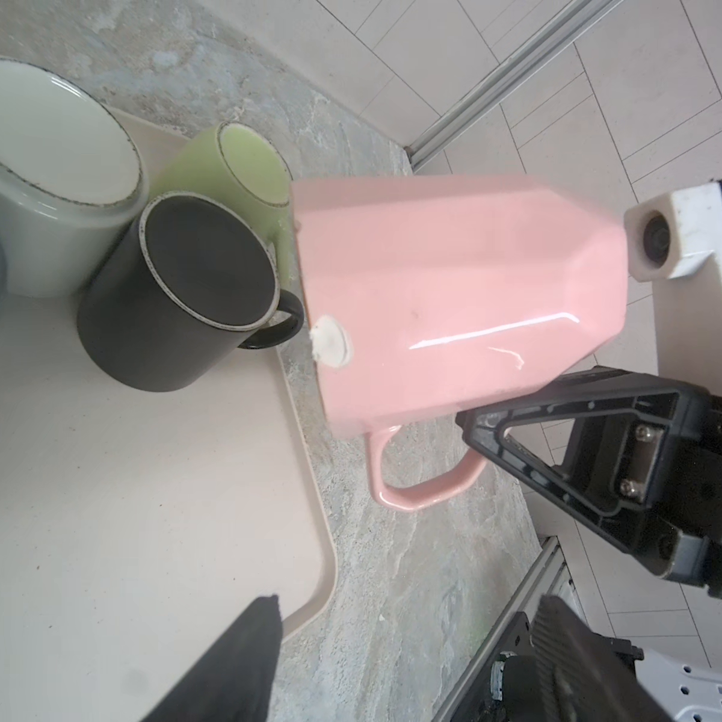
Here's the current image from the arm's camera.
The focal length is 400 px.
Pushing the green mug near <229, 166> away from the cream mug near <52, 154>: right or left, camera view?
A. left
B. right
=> B.
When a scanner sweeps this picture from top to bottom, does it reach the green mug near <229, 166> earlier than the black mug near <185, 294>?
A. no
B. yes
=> B.
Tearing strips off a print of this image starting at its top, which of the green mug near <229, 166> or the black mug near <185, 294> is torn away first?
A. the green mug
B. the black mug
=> A.
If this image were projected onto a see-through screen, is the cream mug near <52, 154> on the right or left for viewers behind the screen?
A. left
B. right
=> B.
